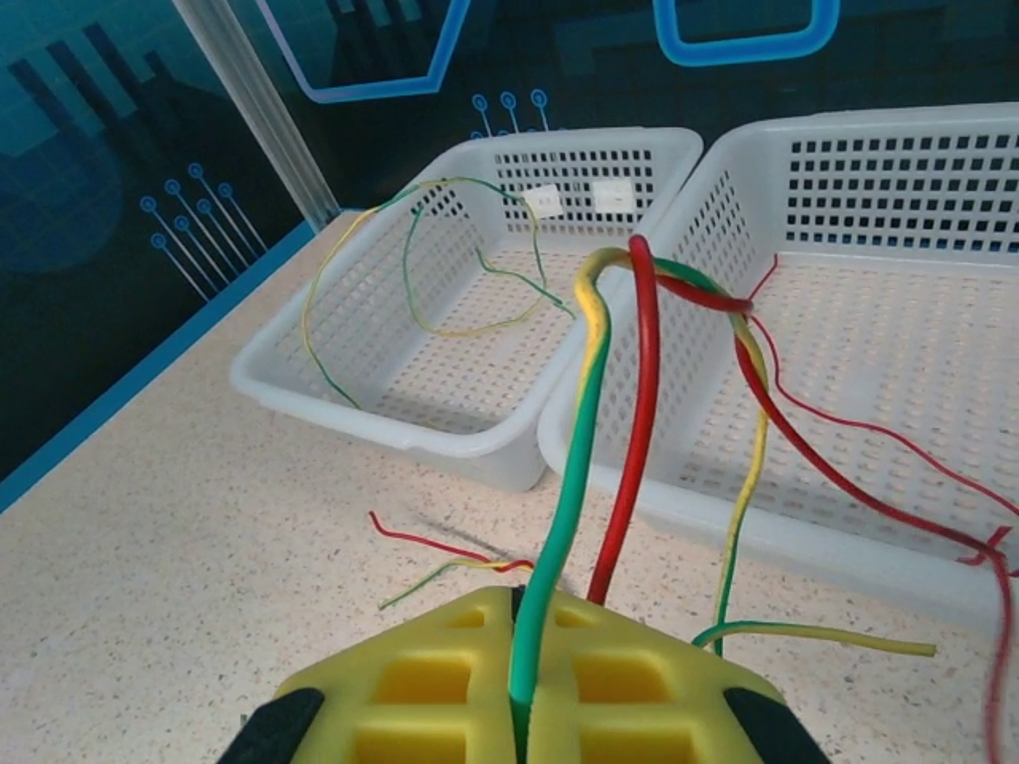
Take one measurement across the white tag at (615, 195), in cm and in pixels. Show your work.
Real span ≈ 3.9 cm
Edges: (593, 195), (634, 195)
Span in pixels = 634 − 593 = 41 px
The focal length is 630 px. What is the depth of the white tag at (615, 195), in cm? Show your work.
Depth = focal length × real span / span in pixels = 630 × 3.9 / 41 = 59.9 cm
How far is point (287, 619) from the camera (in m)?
0.417
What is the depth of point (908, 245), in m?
0.460
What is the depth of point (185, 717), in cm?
38.9
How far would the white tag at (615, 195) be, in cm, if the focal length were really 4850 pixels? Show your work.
Depth = focal length × real span / span in pixels = 4850 × 3.9 / 41 = 461.3 cm
